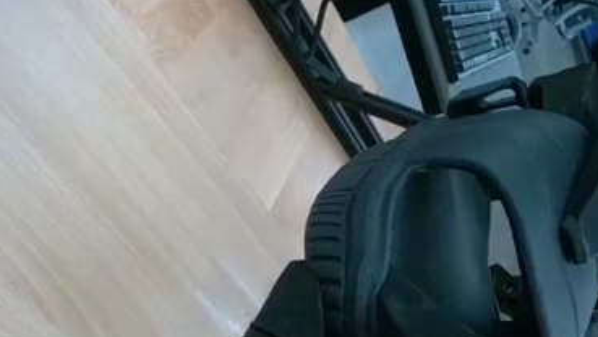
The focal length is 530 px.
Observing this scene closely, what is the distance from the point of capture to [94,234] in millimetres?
257

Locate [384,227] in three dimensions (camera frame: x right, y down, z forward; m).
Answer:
(0.017, 0.012, 0.102)

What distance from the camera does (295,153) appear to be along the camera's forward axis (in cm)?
63.1

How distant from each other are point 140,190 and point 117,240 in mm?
31

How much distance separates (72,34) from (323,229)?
216 mm

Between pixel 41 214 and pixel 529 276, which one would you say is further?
pixel 41 214

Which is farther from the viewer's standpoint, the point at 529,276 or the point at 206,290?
the point at 206,290

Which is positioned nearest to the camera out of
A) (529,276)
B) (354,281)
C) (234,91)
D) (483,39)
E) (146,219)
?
(354,281)

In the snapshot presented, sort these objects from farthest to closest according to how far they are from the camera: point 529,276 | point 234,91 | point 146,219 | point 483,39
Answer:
1. point 483,39
2. point 234,91
3. point 146,219
4. point 529,276

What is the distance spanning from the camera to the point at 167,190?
0.30 meters

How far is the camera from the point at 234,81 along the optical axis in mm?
571

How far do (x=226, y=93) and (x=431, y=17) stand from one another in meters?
0.48

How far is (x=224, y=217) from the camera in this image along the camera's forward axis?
32.4 cm

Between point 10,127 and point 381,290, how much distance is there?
20.7cm

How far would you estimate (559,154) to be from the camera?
152 mm

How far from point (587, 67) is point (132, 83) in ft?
0.73

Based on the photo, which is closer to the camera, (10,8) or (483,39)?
(10,8)

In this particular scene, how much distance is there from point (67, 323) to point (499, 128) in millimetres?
203

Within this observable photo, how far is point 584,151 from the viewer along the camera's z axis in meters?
0.16

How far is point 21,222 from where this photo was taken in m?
0.23

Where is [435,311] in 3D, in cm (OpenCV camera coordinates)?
(2.2, 2.3, 8.1)

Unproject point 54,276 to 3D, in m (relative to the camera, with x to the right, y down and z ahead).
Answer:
(-0.111, 0.049, 0.237)

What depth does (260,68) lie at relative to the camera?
2.001 ft
